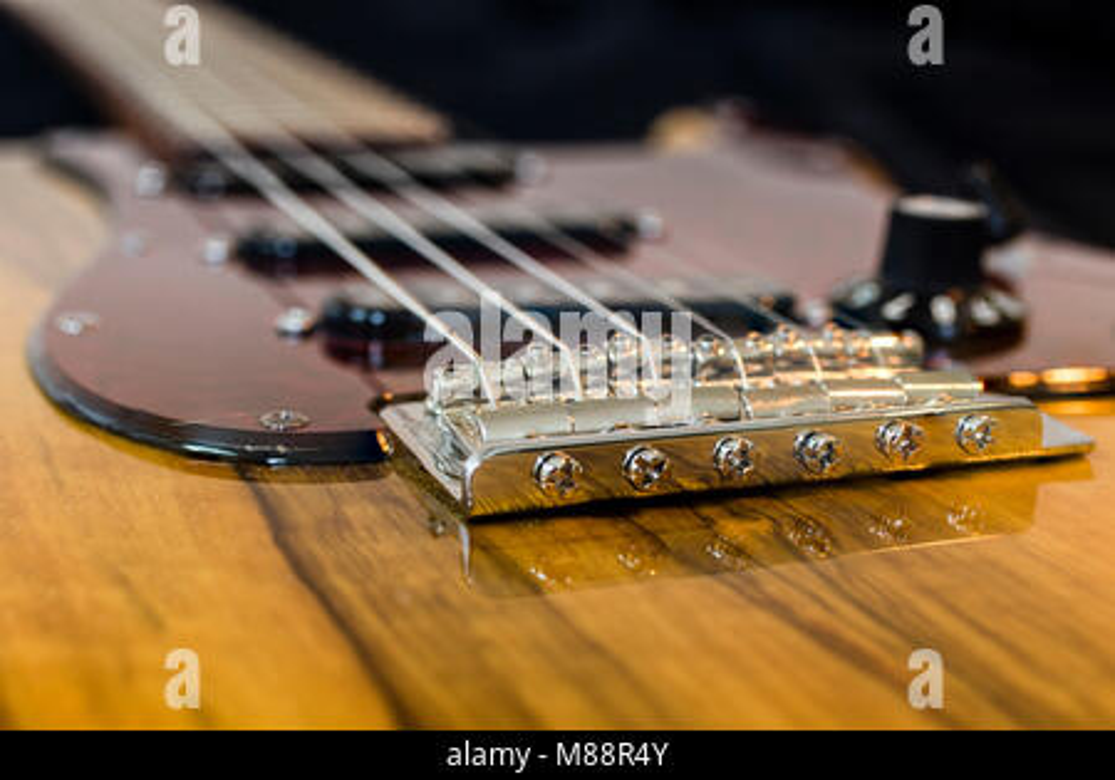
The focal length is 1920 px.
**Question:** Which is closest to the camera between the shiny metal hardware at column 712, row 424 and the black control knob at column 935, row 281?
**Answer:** The shiny metal hardware

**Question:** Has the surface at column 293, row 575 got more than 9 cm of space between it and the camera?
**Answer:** Yes

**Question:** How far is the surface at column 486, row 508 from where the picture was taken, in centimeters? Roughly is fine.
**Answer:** 21 cm

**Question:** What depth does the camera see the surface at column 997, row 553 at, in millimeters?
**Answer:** 211 mm

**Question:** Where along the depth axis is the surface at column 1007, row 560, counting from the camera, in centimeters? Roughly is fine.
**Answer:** 21 cm

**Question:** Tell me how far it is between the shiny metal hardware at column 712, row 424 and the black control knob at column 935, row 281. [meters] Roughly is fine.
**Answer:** 0.07 m

